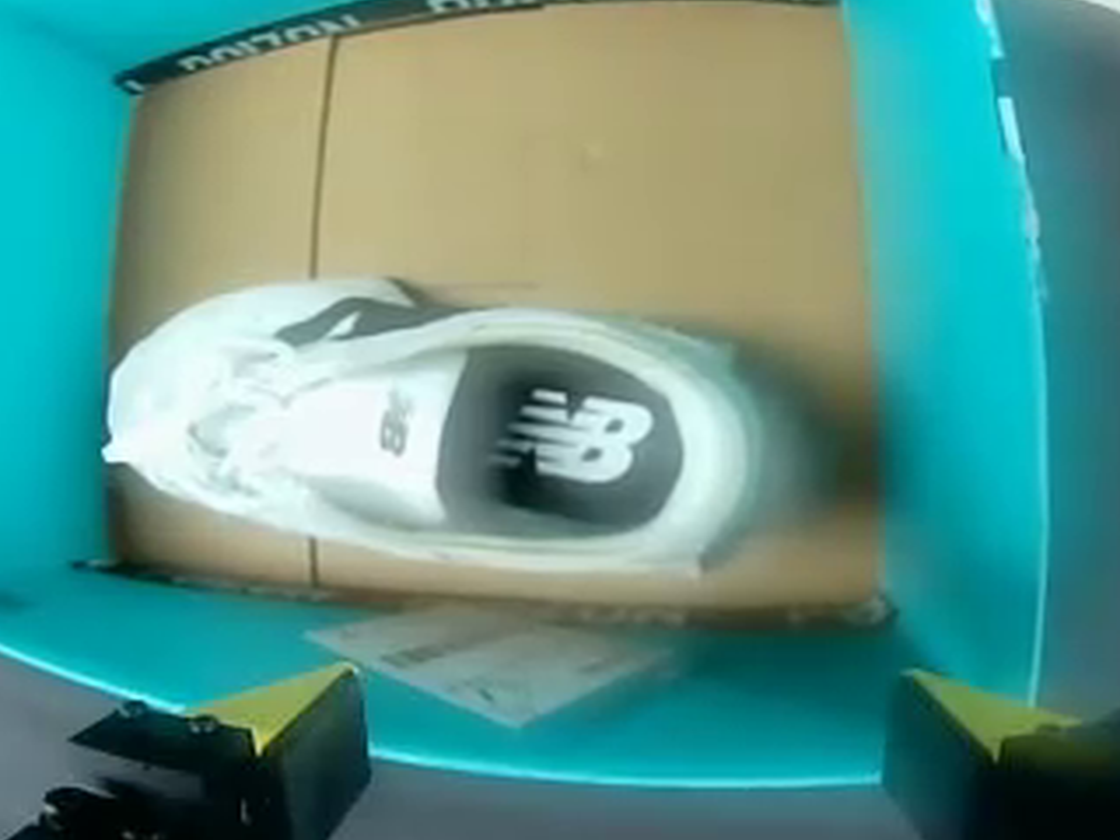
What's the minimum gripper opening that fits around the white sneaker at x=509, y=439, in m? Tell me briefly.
The physical width of the white sneaker at x=509, y=439 comes out to 0.080 m.
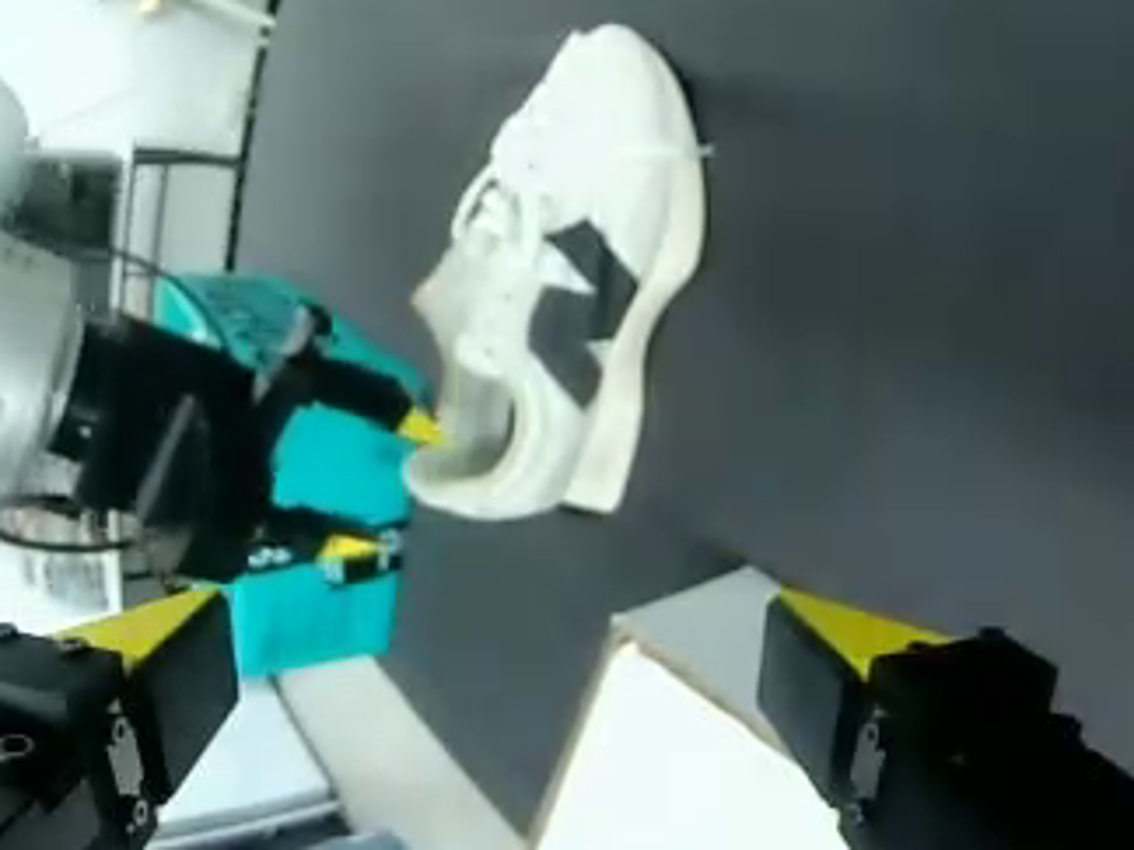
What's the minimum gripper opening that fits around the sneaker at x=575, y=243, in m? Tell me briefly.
The physical width of the sneaker at x=575, y=243 comes out to 0.118 m.
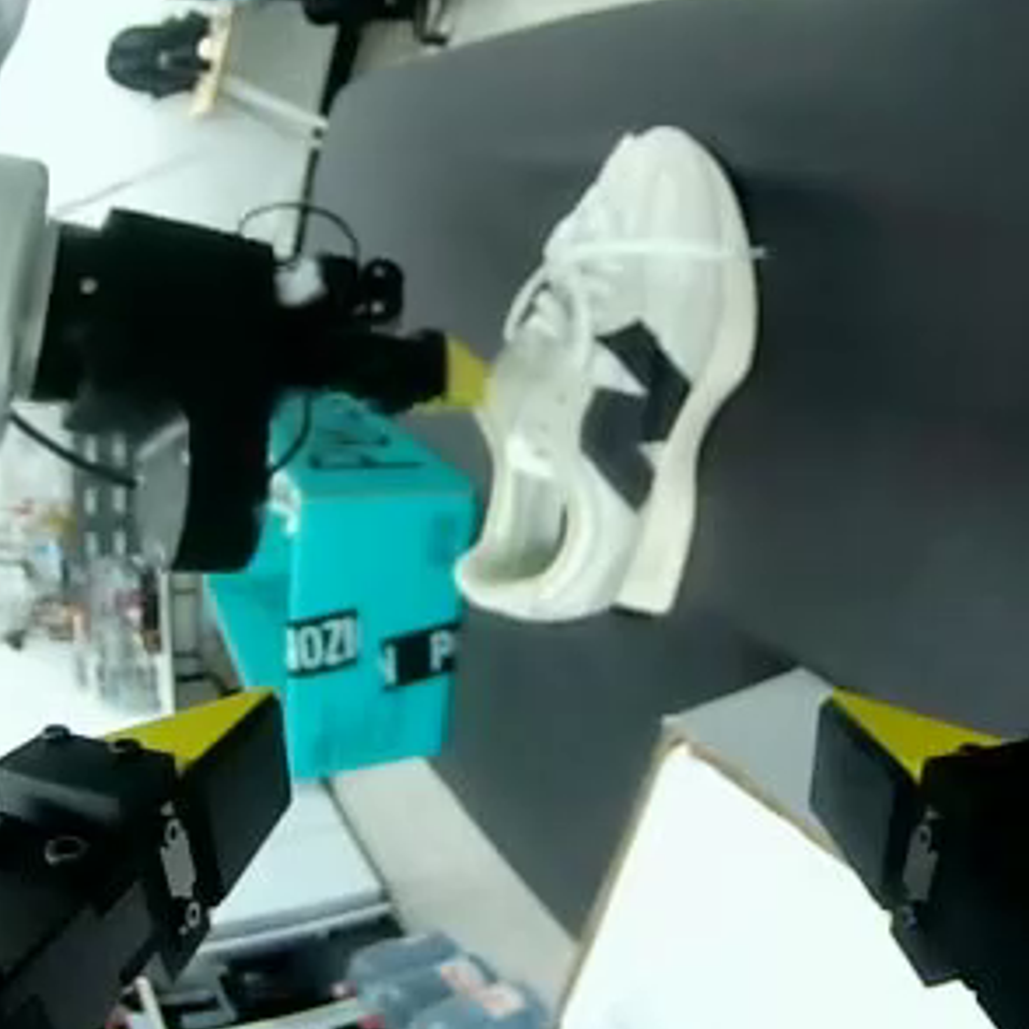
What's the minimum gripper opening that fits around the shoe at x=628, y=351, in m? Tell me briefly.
The physical width of the shoe at x=628, y=351 comes out to 0.119 m.
